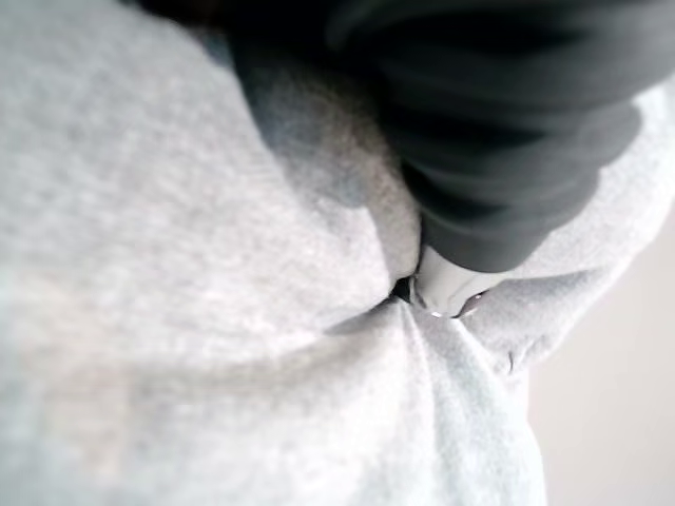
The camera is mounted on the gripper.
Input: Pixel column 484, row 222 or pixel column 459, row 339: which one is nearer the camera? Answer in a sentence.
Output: Measured from the camera, the closer of pixel column 484, row 222 and pixel column 459, row 339 is pixel column 484, row 222.
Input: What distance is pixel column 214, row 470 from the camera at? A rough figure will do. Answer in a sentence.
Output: Measured from the camera, pixel column 214, row 470 is 5 centimeters away.
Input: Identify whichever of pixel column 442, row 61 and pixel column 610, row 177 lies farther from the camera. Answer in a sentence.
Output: Of pixel column 442, row 61 and pixel column 610, row 177, the one with the larger depth is pixel column 610, row 177.
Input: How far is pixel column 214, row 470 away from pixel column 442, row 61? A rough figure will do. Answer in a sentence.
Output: The segment joining pixel column 214, row 470 and pixel column 442, row 61 has a length of 7 centimeters.
